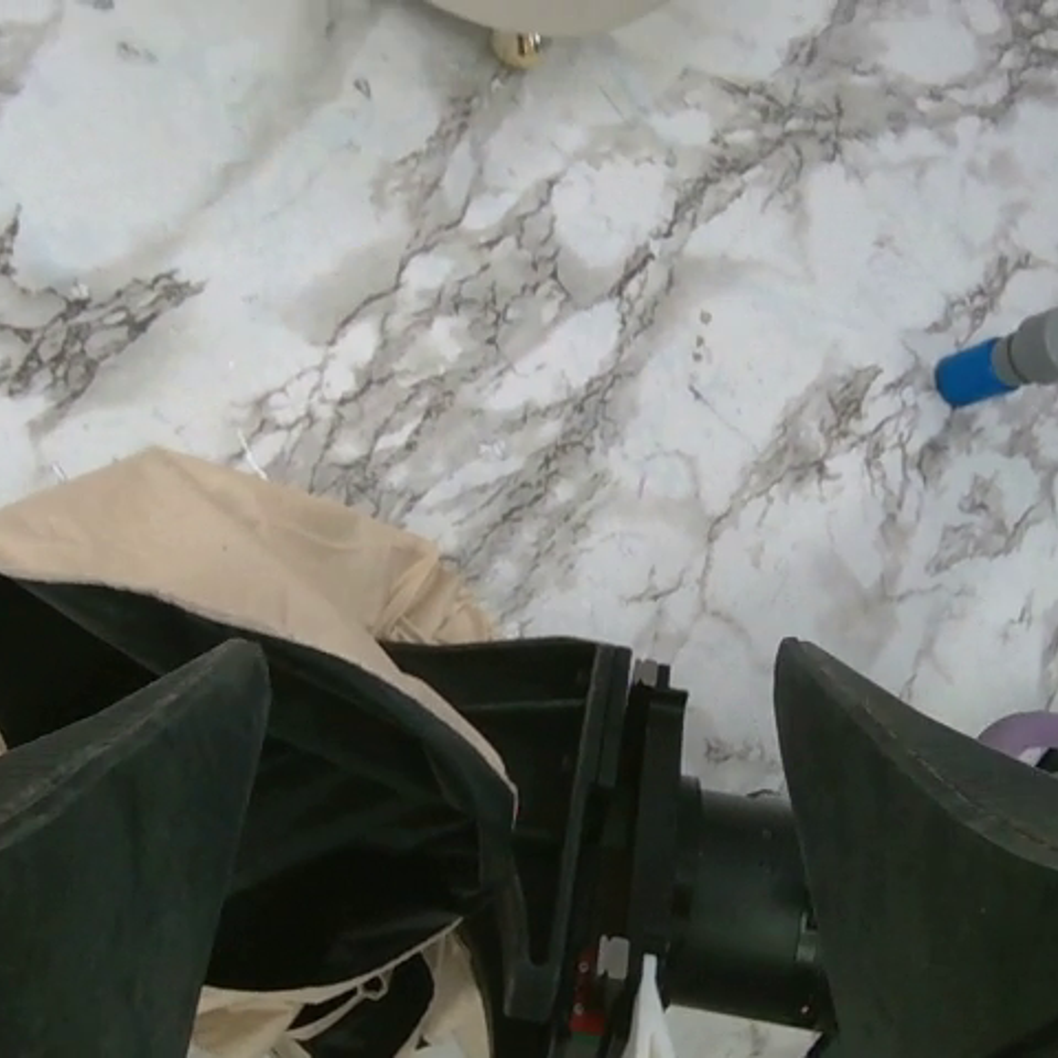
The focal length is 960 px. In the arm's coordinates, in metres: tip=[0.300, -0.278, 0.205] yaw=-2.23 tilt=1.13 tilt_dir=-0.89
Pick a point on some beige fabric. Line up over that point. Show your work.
Beige fabric: pixel (168, 527)
Spot straight below the gripper: (425, 676)
Gap right in the image ≈ -0.047 m
Gap up in the image ≈ 0.030 m
Image right, in the arm's axes = (cos(yaw), sin(yaw)) = (cos(-2.23), sin(-2.23)) = (-0.612, -0.790)
Image up, in the arm's axes = (-sin(yaw), cos(yaw)) = (0.790, -0.612)
Move = gap right × image right + gap up × image up = -0.047 × (-0.612, -0.790) + 0.030 × (0.790, -0.612) = (0.052, 0.019) m
New position = tip + move = (0.300, -0.278) + (0.052, 0.019) = (0.352, -0.259) m
Distance to move = √(0.052² + 0.019²) = 0.055 m
Lined up before moving (within 0.02 m)? 0.055 ≥ 0.02, so no
